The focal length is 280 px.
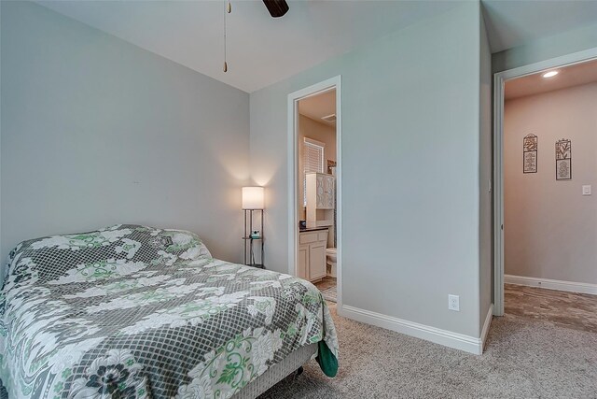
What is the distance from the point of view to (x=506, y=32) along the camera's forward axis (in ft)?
7.64

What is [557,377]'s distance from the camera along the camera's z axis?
5.59 feet

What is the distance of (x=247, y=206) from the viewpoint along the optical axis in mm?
3344

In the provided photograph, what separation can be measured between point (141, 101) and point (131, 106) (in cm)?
11

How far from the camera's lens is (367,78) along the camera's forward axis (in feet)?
8.41

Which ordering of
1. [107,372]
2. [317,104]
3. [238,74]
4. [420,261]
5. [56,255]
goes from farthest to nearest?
1. [317,104]
2. [238,74]
3. [420,261]
4. [56,255]
5. [107,372]

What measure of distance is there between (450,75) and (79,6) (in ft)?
9.31

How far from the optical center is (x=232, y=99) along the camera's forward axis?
3414 mm

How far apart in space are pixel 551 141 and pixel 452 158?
8.42 feet

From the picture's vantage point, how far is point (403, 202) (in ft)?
7.66

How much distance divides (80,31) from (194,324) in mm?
2561

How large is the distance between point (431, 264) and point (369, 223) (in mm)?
603

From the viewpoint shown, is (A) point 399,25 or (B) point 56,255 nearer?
(B) point 56,255

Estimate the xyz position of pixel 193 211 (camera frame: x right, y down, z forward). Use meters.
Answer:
(-1.12, 0.13, 2.97)

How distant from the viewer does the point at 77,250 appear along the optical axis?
1.91 metres

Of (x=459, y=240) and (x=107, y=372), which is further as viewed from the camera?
(x=459, y=240)

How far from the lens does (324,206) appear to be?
420 cm

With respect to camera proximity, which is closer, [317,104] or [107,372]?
[107,372]

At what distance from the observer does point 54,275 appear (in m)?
1.76

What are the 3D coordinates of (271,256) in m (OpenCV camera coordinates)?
(-0.32, 0.69, 3.38)

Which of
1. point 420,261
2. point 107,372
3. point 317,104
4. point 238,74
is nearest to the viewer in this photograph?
point 107,372

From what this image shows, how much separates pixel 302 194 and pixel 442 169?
2405 millimetres

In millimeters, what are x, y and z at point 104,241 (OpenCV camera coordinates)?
(-1446, 312, 2061)
